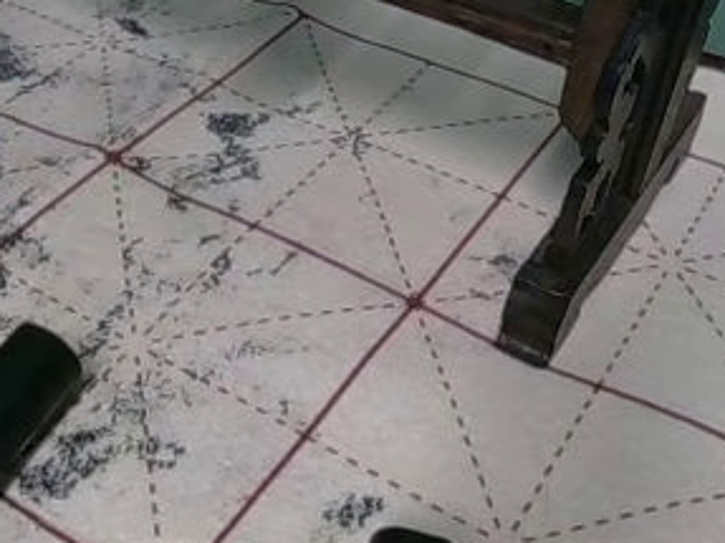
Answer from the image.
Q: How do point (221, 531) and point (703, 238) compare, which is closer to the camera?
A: point (221, 531)
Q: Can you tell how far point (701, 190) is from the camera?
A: 29.1 centimeters
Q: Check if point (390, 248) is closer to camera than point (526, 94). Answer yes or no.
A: yes
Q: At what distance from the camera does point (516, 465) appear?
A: 21.9 centimeters
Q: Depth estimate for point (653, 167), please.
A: 25.4 centimeters
